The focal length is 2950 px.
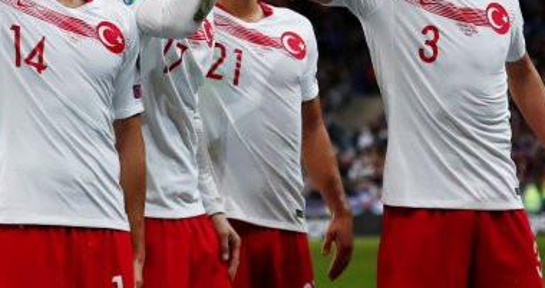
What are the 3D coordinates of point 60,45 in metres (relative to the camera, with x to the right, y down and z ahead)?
(-0.76, -0.36, 10.63)

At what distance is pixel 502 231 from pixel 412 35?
3.01 feet

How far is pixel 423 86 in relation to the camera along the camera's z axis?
12398 mm

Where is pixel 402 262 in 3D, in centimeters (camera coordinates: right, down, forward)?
(54, 50, 1233)

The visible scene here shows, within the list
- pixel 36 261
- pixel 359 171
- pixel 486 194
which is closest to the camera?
pixel 36 261

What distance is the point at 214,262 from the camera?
11.9 m

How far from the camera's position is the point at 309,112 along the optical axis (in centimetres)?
1394

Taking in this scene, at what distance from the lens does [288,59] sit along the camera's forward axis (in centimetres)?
1316

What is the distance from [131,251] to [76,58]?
78 cm

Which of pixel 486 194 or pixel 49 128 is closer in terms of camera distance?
pixel 49 128

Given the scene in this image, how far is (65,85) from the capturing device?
1056cm

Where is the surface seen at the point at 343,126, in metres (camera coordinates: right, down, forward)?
(1.85, -0.45, 76.98)

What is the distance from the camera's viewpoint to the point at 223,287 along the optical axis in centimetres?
1198

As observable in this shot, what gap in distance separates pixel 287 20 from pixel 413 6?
1021 mm

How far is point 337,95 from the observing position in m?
77.7

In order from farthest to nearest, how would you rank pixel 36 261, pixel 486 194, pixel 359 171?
pixel 359 171
pixel 486 194
pixel 36 261

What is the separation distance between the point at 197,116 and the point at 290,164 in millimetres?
1076

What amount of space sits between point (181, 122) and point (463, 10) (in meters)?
1.46

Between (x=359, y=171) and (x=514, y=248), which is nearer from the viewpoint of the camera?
(x=514, y=248)

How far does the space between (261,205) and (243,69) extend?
0.61 metres

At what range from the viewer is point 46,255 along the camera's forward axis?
1041cm

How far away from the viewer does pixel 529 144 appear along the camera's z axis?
2725 inches
